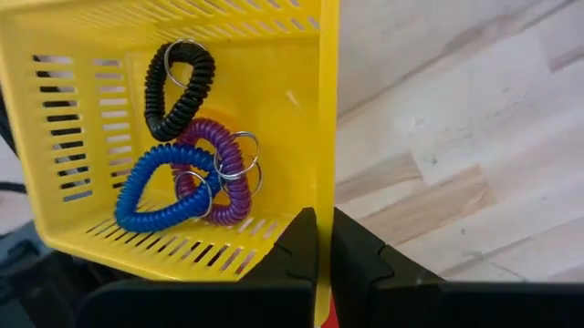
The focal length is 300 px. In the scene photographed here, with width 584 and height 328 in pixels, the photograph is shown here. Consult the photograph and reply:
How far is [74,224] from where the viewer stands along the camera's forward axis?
6.68 inches

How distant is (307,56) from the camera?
155mm

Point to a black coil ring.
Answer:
[178, 86]

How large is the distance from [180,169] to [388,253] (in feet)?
0.401

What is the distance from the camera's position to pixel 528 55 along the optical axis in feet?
0.794

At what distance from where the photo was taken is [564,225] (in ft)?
0.888

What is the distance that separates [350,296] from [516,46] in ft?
0.897

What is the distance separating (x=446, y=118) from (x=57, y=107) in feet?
0.929

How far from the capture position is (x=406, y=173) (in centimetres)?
28.0

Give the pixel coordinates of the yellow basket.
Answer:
(326, 196)

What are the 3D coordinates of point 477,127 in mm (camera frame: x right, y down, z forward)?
(163, -35, 261)

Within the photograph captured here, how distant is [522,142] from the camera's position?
10.18 inches

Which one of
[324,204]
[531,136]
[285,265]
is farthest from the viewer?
[531,136]

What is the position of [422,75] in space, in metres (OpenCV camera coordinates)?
(0.111, -0.080, 0.257)

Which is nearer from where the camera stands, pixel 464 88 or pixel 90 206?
pixel 90 206

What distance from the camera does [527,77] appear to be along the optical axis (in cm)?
24.6

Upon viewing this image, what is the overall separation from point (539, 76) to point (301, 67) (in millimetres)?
221

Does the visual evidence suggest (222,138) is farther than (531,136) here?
No

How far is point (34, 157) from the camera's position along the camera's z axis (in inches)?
5.85
